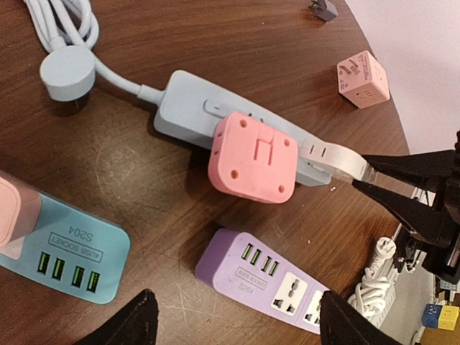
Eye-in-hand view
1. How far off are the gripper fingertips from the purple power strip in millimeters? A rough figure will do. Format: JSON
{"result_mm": 92}
